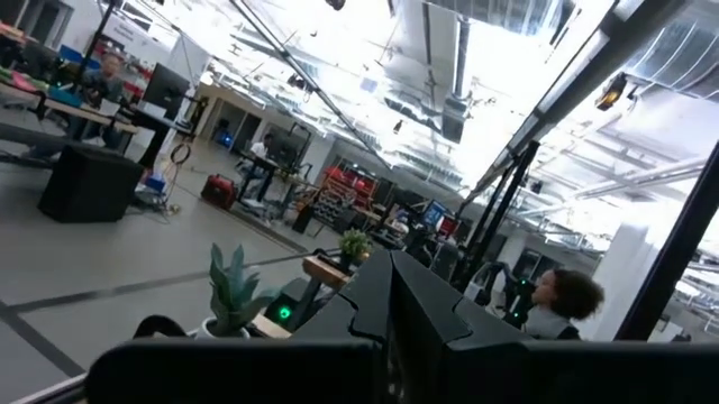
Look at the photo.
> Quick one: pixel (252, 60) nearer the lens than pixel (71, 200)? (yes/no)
no
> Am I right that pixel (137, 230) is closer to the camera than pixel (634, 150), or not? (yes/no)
yes
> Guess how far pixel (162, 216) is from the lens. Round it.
4.2 m
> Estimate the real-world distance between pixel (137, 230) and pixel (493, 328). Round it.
4.0 m
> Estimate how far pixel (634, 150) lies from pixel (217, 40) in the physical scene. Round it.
5.8 m
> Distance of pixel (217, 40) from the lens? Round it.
5.5 m
